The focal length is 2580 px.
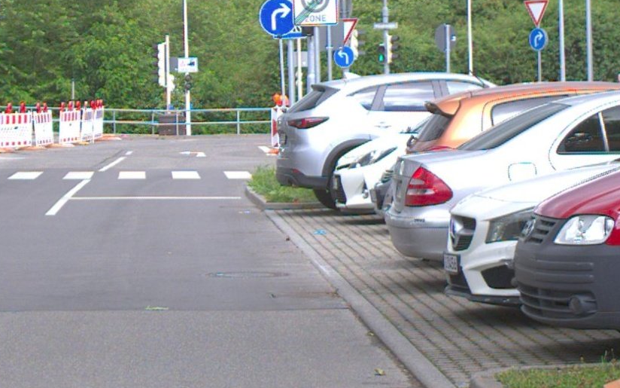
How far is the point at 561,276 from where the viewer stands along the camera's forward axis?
1371cm

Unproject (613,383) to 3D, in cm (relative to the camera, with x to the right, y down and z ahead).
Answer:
(147, 91, 1261)

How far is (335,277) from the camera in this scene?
71.1 ft

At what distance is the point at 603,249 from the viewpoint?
13.7 m

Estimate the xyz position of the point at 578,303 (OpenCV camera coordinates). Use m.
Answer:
(1.42, 0.57, 13.77)

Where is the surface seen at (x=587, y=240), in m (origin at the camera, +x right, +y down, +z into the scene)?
(1.47, 0.25, 13.75)

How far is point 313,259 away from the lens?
2386cm

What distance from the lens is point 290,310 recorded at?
18455 mm

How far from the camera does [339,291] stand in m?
20.2

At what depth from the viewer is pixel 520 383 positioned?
42.2 ft

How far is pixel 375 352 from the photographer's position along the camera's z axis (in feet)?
51.5

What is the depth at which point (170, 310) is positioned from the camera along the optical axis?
18.4m
